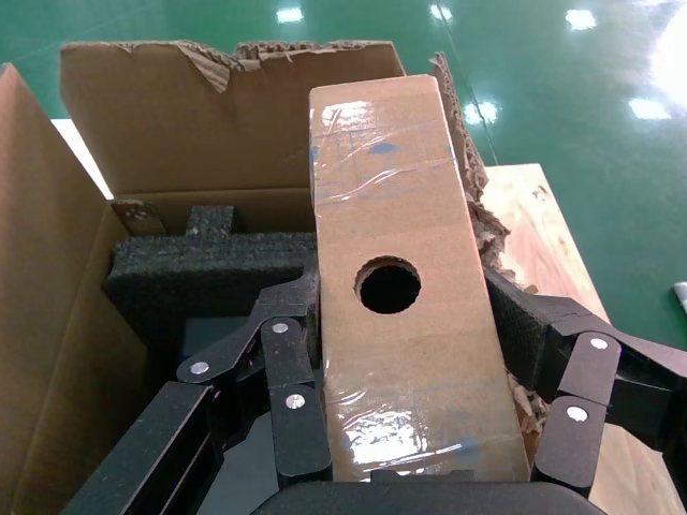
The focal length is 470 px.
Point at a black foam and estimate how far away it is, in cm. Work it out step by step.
Position in the image: (193, 276)
Opposite edges: (120, 310), (273, 233)
Size in the image = sqrt((273 - 120)**2 + (310 - 233)**2) = 171 px
Real size ~ 16.6 cm
Depth = focal length * real size / size in the image = 470 * 16.6 / 171 = 45.6 cm
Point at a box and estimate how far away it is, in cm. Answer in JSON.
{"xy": [32, 392], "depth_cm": 32.0}
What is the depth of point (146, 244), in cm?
42.7
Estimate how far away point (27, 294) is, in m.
0.32
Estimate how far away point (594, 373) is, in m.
0.10
